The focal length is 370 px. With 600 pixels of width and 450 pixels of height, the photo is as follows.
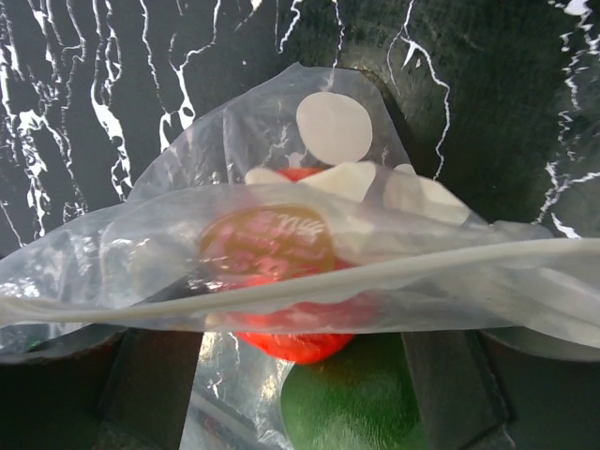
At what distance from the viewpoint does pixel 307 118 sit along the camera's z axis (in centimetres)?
16.2

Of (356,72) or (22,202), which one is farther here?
(22,202)

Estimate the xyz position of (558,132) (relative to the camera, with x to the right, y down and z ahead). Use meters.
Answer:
(0.089, -0.034, 0.127)

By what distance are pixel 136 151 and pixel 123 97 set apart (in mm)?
31

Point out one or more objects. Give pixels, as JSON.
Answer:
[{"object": "whitish zip strip", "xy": [309, 286]}]

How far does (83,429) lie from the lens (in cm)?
6.7

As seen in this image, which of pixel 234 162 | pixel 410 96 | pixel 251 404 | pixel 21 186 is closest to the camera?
pixel 410 96

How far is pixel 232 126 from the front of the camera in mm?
180

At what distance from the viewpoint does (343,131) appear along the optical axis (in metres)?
0.156

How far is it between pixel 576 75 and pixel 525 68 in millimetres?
15

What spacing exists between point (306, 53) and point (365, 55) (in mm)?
26

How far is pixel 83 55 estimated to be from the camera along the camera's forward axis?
0.690 ft

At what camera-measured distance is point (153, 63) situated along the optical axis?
7.53 inches

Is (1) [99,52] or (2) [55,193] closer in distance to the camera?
(1) [99,52]

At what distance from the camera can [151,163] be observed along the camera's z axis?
217 millimetres

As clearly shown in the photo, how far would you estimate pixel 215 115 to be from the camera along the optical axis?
0.603ft

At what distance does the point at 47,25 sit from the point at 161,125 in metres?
0.096

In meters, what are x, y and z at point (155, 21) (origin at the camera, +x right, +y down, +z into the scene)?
(-0.074, -0.104, 0.182)
